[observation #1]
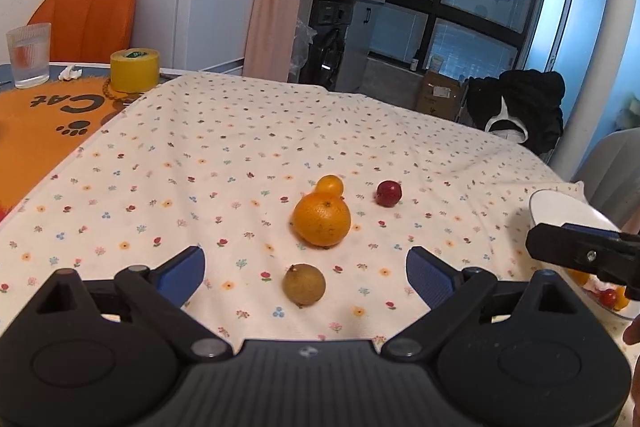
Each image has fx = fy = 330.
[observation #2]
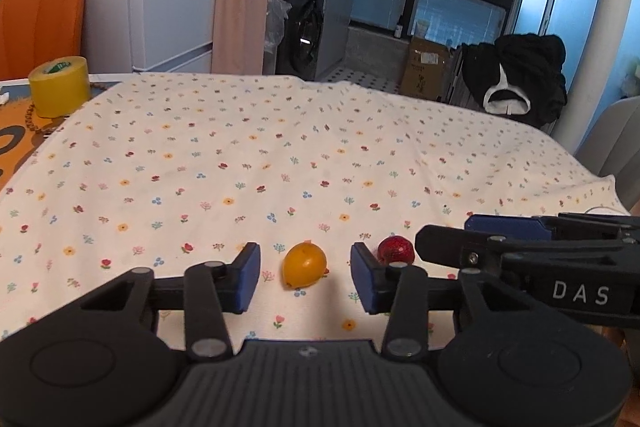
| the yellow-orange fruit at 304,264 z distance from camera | 0.183 m |
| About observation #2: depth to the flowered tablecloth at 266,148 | 0.300 m |
